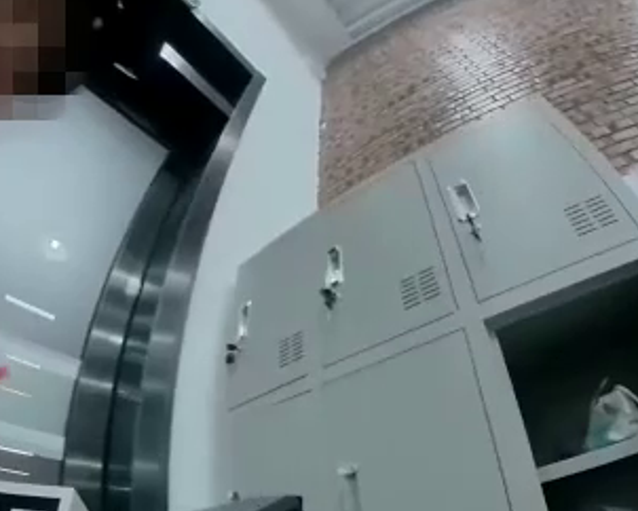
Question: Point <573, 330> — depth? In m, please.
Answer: Approx. 0.386 m.

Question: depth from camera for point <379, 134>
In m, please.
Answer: Approx. 1.786 m.

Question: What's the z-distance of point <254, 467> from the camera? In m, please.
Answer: Approx. 0.527 m.

